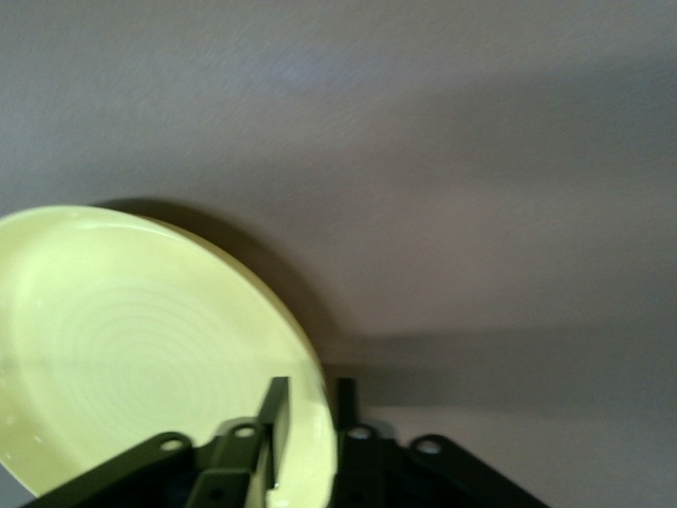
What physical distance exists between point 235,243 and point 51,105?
0.089 m

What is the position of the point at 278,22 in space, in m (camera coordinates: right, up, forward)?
(-0.020, 0.075, 0.131)

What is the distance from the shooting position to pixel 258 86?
5.48 inches

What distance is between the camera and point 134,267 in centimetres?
16.2

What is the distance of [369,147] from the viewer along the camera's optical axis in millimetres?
139

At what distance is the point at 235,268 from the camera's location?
14.9cm

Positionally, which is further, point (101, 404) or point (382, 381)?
point (101, 404)

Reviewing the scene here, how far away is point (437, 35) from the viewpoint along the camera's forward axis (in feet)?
0.405

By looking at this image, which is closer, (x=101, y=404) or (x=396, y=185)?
(x=396, y=185)

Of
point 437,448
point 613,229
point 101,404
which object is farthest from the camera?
point 101,404

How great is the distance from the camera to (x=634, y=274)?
13.6 centimetres

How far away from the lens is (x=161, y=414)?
0.625 ft

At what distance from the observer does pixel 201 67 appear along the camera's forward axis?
5.55 inches

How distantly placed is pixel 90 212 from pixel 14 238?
0.040m

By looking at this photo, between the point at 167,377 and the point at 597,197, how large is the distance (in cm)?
18.3

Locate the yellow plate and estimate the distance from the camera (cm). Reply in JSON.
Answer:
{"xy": [139, 339], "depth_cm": 17.7}

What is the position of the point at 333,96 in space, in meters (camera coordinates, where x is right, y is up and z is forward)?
(-0.002, 0.053, 0.136)

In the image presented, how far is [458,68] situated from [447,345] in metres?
0.098
